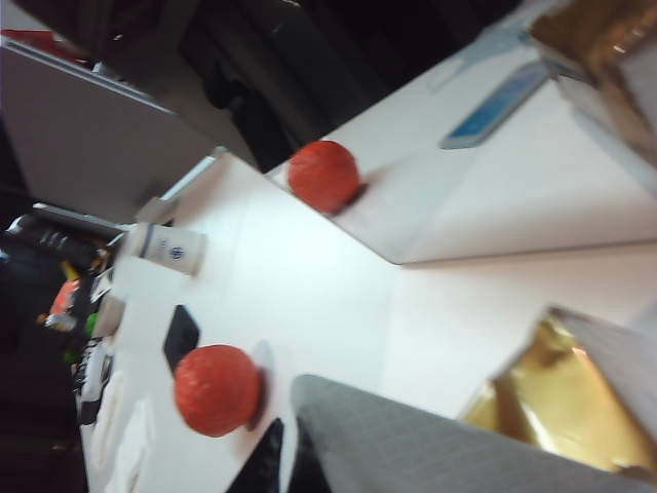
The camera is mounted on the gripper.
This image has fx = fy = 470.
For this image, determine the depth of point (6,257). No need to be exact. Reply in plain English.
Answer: As far as I can tell, point (6,257) is 191 inches from the camera.
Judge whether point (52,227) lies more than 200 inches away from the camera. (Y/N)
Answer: N
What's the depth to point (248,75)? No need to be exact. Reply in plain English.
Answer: Point (248,75) appears at a camera distance of 7 inches.
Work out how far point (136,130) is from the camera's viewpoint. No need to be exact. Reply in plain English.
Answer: Seen from the camera, point (136,130) lies at a depth of 31 inches.
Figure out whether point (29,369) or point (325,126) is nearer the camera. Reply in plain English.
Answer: Between point (29,369) and point (325,126), the nearer to the camera turns out to be point (325,126).
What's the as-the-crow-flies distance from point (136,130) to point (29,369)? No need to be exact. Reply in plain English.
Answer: The straight-line distance between point (136,130) and point (29,369) is 195 inches.
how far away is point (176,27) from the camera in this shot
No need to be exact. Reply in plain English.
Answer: From where the picture was taken, point (176,27) is about 7 inches away.
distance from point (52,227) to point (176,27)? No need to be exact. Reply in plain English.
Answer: Point (176,27) lies at a distance from point (52,227) of about 85 inches.
